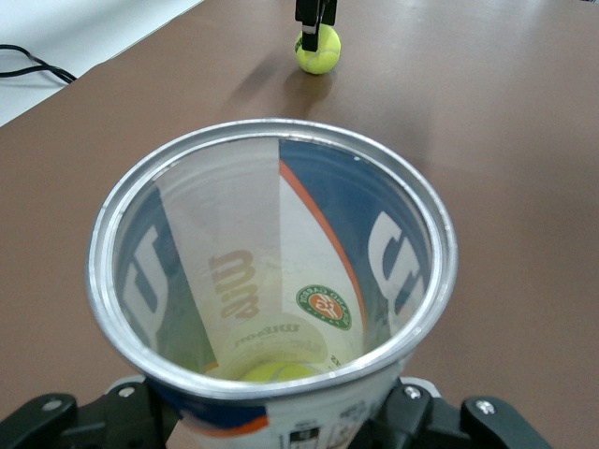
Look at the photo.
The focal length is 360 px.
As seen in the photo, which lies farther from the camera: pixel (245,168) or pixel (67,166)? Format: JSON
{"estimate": "pixel (67,166)"}
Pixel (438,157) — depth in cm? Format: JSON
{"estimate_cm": 43}
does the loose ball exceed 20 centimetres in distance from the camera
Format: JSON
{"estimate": true}
